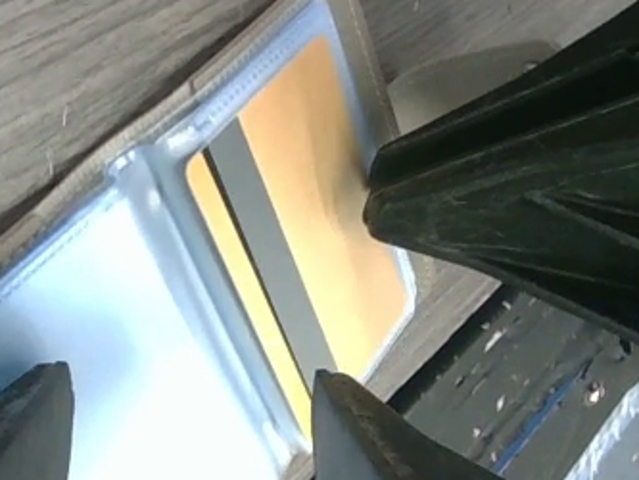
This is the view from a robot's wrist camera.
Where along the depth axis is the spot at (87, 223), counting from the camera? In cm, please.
Roughly 15.2 cm.
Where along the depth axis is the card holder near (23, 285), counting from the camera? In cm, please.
Roughly 14.3 cm.
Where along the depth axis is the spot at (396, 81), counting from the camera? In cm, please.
Roughly 23.1 cm.
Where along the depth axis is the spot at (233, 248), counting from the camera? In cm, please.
Roughly 18.2 cm.
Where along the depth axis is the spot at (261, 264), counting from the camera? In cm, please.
Roughly 19.1 cm.
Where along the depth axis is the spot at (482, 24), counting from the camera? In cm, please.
Roughly 26.1 cm.
